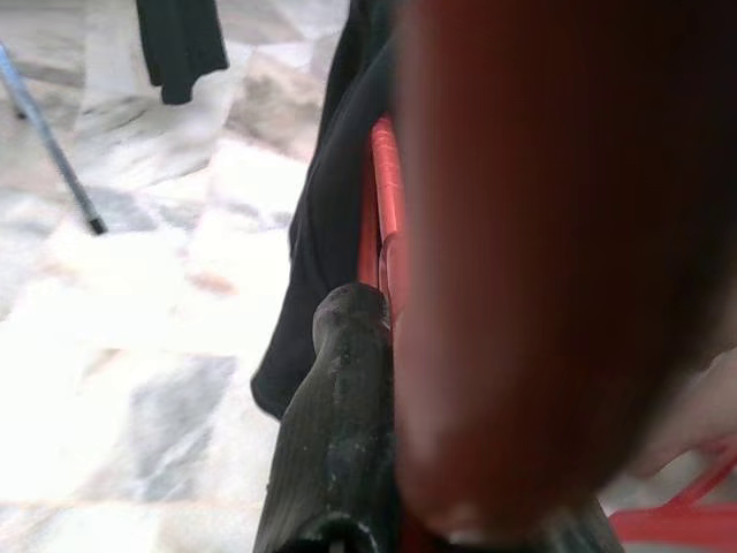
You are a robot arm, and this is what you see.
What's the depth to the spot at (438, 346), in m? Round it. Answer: Roughly 0.08 metres from the viewpoint.
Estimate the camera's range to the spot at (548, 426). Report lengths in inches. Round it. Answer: 3 inches or so.
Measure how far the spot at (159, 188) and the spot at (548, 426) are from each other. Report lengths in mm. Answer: Around 1042 millimetres, point to point.
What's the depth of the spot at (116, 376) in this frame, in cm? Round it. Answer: Around 77 centimetres.
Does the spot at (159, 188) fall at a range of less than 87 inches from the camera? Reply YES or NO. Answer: YES.
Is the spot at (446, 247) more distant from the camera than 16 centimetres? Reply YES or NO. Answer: NO.
